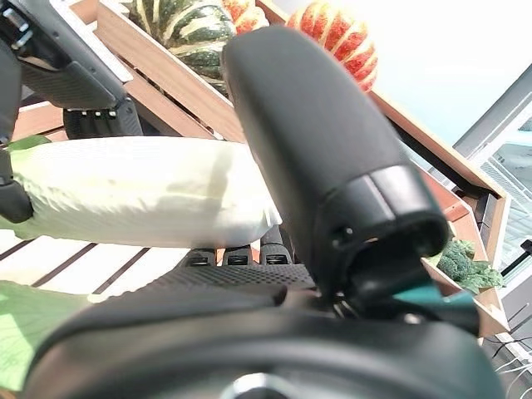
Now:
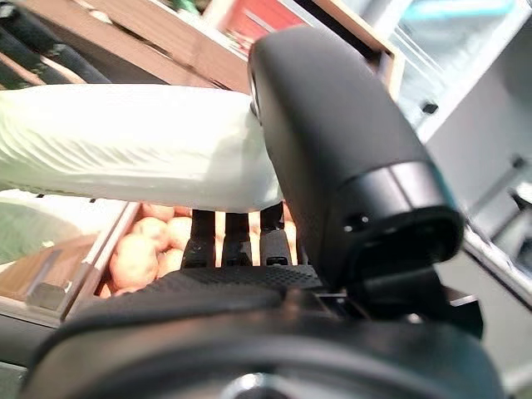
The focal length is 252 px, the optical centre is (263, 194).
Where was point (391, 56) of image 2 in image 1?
[502, 201]
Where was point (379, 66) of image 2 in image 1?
[486, 207]
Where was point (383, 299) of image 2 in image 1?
on the gripper
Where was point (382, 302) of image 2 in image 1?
on the gripper
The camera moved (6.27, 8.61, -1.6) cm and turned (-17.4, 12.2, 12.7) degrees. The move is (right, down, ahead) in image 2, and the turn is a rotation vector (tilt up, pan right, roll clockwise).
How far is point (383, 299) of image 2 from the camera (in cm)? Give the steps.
In image 1: it moves with the camera, so can't triangulate
Estimated depth ≈ 5.6 cm
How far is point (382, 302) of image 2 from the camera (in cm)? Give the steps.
In image 1: it moves with the camera, so can't triangulate
Estimated depth ≈ 5.6 cm
